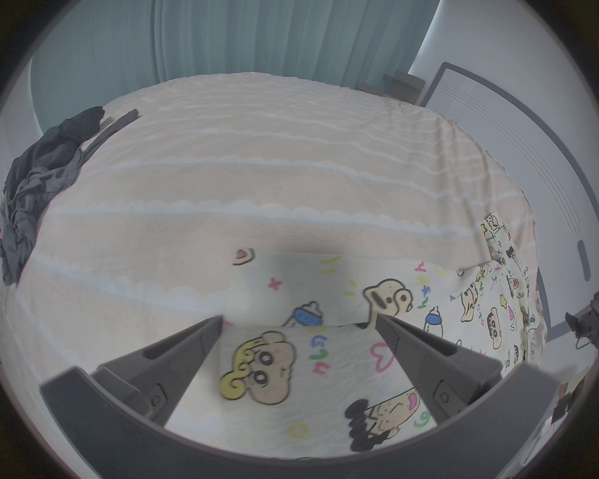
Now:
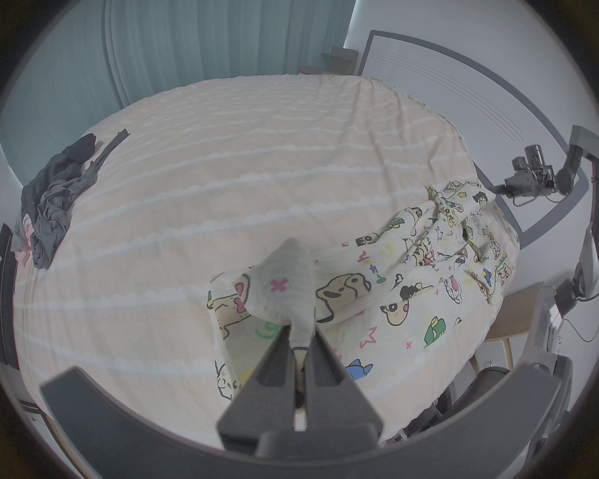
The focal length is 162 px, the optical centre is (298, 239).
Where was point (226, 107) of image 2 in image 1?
[276, 108]
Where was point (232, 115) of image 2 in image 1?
[285, 123]
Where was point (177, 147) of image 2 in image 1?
[183, 161]
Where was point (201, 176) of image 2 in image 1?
[206, 265]
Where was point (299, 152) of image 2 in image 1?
[401, 236]
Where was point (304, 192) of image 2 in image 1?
hidden
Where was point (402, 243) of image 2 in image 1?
moved
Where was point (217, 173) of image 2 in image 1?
[243, 267]
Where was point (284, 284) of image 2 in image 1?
moved
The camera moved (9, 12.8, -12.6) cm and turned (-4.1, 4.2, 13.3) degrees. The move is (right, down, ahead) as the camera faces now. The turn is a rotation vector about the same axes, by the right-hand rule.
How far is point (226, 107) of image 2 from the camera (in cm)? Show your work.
Match in image 1: (276, 108)
Lens distortion: too large to triangulate
Depth ≈ 38.1 cm
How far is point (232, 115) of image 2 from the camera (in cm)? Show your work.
Match in image 1: (285, 123)
Lens distortion: too large to triangulate
Depth ≈ 34.9 cm
